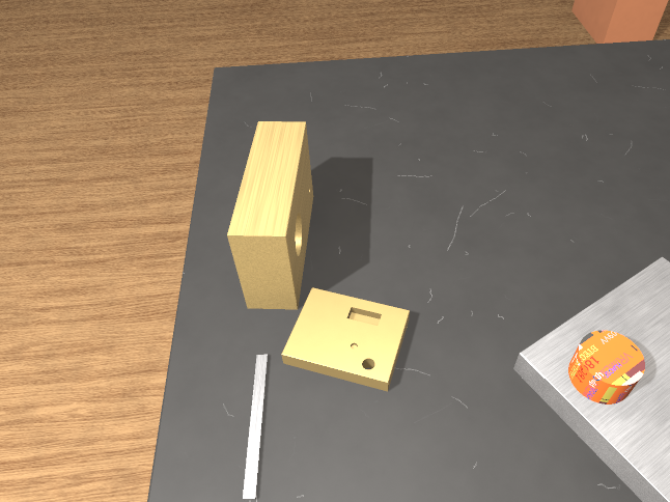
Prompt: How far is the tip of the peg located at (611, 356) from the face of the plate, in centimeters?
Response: 2.9 cm

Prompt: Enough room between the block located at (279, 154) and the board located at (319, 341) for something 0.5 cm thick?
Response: Yes

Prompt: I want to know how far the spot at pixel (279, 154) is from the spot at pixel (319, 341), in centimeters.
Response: 17.4 cm

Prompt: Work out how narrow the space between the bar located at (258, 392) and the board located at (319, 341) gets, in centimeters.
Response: 1.4 cm

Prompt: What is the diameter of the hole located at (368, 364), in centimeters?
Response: 1.1 cm

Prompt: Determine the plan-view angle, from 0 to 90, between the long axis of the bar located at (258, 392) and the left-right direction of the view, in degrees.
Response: 90°

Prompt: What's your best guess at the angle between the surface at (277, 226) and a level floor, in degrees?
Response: 0°

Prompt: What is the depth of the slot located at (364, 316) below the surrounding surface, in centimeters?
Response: 0.8 cm

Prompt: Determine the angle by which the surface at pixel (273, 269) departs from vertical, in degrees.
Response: 0°

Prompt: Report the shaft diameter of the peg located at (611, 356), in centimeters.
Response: 4.7 cm

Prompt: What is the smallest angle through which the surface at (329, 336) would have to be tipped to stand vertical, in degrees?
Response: 90°

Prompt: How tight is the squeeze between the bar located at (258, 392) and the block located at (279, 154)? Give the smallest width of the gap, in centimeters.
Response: 5.0 cm

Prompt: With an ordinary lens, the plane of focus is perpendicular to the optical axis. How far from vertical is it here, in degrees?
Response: 48°

